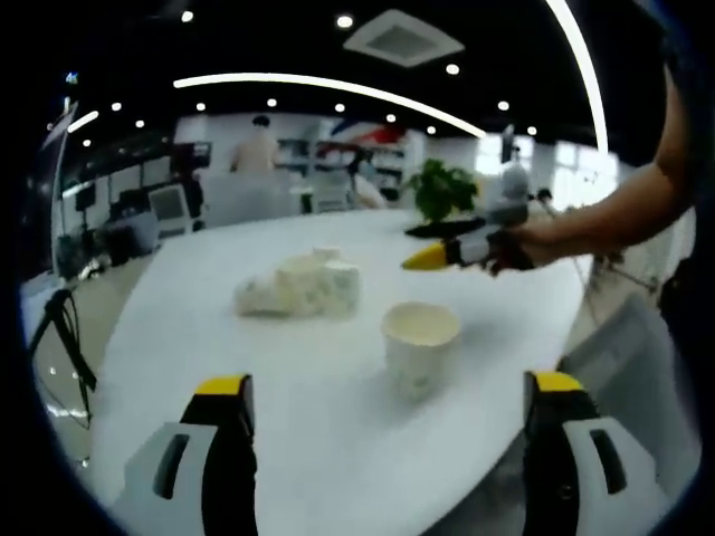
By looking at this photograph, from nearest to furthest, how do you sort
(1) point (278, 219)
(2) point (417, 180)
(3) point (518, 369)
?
(3) point (518, 369)
(2) point (417, 180)
(1) point (278, 219)

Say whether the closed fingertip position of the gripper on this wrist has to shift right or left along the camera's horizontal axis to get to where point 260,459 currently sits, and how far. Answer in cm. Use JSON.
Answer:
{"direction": "left", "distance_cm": 10.7}

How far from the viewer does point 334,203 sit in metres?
3.03

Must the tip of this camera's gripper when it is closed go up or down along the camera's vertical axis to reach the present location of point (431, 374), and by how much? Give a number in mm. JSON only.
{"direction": "down", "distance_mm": 47}

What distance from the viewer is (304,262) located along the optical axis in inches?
14.23

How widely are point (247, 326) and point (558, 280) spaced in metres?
0.80

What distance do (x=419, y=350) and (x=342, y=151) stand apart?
18.851ft

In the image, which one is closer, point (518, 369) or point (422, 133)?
point (518, 369)

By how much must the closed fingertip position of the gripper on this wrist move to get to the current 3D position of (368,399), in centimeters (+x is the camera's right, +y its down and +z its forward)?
(-1.3, 8.4, 10.8)

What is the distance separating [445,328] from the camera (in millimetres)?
224

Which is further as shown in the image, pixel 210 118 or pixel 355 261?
pixel 210 118

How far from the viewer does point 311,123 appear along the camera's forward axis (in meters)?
4.40

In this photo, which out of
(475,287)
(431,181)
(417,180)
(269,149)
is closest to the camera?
(475,287)

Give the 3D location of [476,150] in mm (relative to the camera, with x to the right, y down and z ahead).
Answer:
(2391, -3171, 5138)

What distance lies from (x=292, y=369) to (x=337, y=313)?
0.12 m

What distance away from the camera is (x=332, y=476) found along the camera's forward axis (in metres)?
0.14

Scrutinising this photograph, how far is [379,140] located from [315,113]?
180.6 centimetres

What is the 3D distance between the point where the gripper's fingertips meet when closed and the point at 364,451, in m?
0.12

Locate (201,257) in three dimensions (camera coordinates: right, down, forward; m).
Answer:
(-0.547, -0.053, 0.567)

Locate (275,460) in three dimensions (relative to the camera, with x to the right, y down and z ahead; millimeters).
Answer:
(-96, 166, 148)

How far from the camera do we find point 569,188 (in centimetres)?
379.1

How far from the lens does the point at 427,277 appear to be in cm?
54.6

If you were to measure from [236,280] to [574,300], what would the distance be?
2.711 feet

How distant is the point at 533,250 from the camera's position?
273 millimetres

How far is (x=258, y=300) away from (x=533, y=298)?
56.3cm

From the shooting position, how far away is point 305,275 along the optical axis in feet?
1.08
